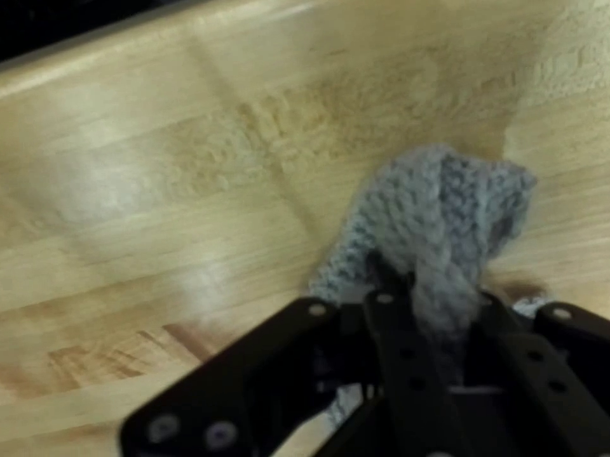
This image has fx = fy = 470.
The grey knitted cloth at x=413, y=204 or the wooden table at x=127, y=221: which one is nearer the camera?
the grey knitted cloth
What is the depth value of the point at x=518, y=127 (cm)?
around 14.0 cm
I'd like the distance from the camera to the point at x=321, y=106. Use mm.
around 138 mm
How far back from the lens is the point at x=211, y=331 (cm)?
around 19.6 cm
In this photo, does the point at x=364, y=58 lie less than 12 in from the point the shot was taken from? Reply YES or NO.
YES
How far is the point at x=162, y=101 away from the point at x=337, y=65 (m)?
around 0.052 m
